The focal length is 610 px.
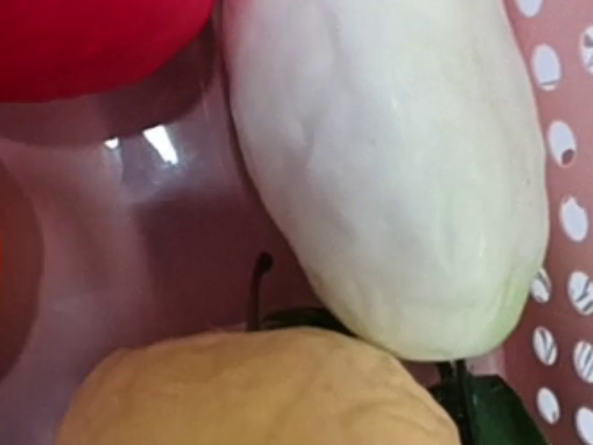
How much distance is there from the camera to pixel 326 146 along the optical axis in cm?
9.3

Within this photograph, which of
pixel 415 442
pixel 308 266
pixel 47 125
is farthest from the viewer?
pixel 47 125

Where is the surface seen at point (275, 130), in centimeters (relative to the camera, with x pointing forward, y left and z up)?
(9.8, 0.3, 1.5)

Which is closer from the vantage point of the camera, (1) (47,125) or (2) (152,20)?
(2) (152,20)

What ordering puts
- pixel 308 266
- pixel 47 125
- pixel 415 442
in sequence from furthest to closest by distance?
pixel 47 125, pixel 308 266, pixel 415 442

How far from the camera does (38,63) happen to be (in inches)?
3.23

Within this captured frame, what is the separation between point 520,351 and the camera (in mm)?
137

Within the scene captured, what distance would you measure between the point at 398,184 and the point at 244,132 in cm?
3.0

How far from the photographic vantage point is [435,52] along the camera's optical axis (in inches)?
3.52

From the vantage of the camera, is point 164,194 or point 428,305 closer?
point 428,305

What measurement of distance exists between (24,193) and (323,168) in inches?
2.87

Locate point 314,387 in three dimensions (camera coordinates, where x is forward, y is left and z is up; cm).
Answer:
(8.3, -0.3, -2.3)

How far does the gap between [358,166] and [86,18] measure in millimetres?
45

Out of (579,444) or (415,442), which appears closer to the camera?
(415,442)

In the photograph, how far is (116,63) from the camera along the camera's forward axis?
0.291 ft

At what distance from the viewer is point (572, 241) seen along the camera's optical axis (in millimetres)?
112

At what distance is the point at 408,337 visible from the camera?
0.099 metres

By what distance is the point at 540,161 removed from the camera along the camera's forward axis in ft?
0.342

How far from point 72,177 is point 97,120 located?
0.014 meters

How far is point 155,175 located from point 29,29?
59mm

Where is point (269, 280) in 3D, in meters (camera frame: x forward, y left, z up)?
(0.137, 0.006, -0.013)

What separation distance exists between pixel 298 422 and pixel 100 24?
0.202 feet

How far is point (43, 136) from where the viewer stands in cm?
12.7
